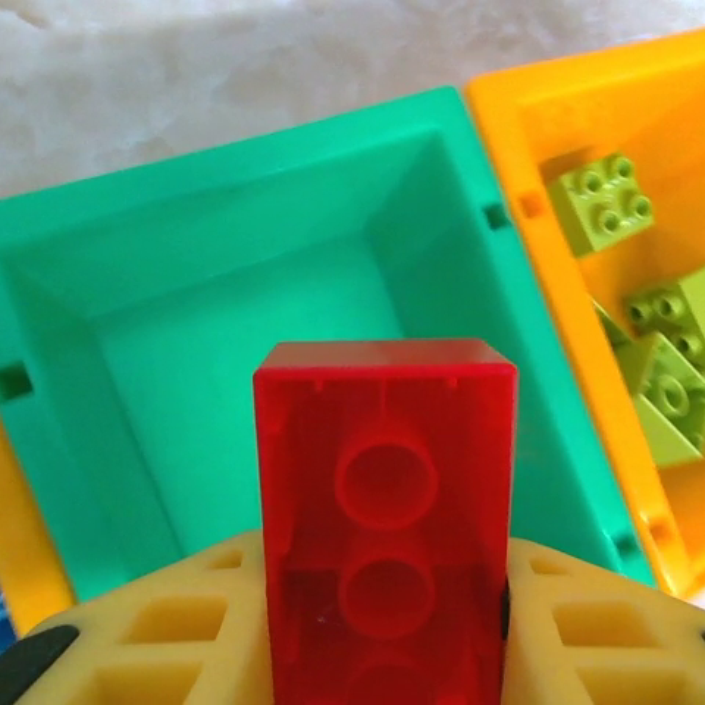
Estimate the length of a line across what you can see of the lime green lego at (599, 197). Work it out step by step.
True span ≈ 3.1 cm
Opposite edges: (586, 165), (617, 241)
Apparent span = sqrt((617 - 586)^2 + (241 - 165)^2) = 82 px
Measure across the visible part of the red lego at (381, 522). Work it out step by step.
True span ≈ 3.0 cm
Opposite edges: (263, 522), (507, 522)
Apparent span = 507 - 263 = 244 px
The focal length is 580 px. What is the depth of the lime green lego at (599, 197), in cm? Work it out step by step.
Depth = focal length * true span / apparent span = 580 * 3.1 / 82 = 21.9 cm
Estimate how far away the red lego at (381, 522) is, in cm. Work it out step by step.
Depth = focal length * true span / apparent span = 580 * 3.0 / 244 = 7.1 cm
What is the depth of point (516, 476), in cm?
17.1
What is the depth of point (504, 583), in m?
0.07
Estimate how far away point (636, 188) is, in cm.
22.4
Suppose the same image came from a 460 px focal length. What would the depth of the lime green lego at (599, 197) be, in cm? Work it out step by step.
Depth = focal length * true span / apparent span = 460 * 3.1 / 82 = 17.4 cm
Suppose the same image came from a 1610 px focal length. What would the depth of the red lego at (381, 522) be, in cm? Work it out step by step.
Depth = focal length * true span / apparent span = 1610 * 3.0 / 244 = 19.8 cm
